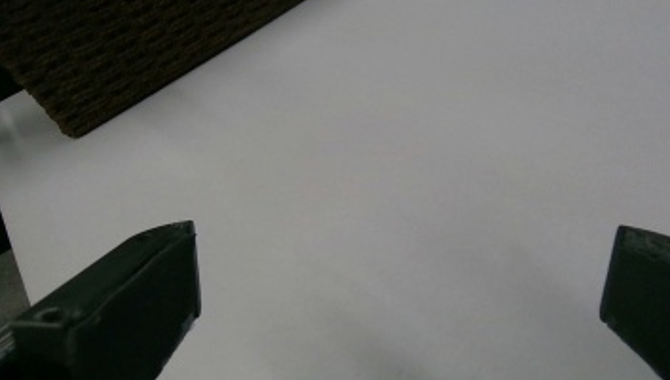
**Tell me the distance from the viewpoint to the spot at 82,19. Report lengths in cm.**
Approx. 35.2 centimetres.

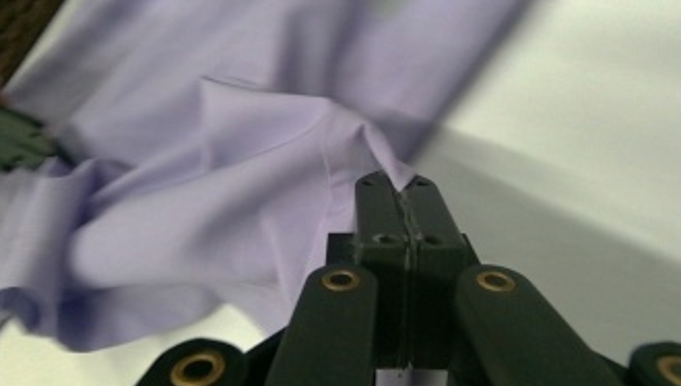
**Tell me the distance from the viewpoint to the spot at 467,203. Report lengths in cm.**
Approx. 12.9 centimetres.

